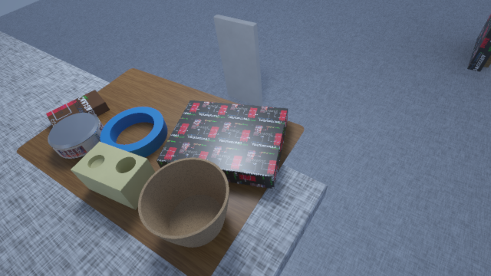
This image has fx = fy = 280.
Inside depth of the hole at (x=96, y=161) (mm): 8
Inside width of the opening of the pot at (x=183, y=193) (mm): 101
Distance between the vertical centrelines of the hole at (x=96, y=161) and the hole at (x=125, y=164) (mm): 48
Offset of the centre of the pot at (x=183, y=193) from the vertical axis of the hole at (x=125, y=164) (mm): 114
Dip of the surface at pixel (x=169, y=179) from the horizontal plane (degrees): 78
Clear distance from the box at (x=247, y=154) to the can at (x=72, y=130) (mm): 135
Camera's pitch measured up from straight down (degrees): 42
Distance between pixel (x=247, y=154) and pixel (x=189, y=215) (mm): 116
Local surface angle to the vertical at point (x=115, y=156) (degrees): 90
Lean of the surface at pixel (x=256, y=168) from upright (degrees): 90
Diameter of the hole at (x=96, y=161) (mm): 24
